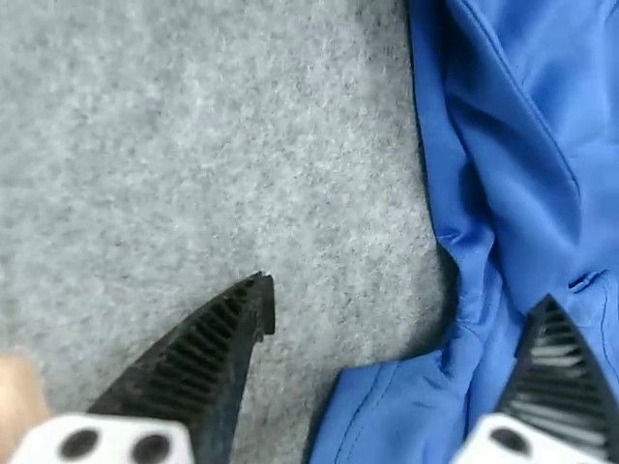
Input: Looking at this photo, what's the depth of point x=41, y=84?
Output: Approx. 10.0 cm.
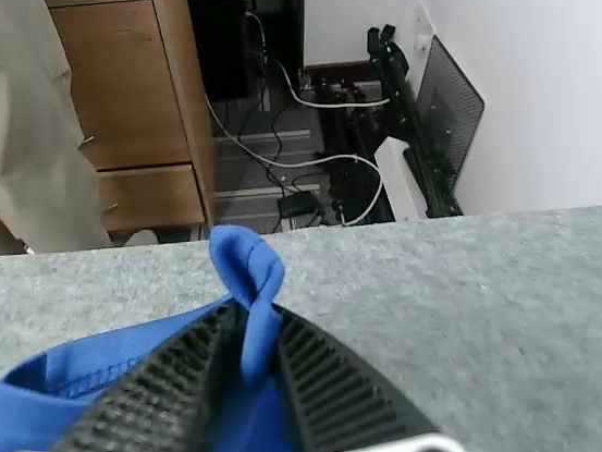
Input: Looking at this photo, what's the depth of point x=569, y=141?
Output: Approx. 68.6 cm.
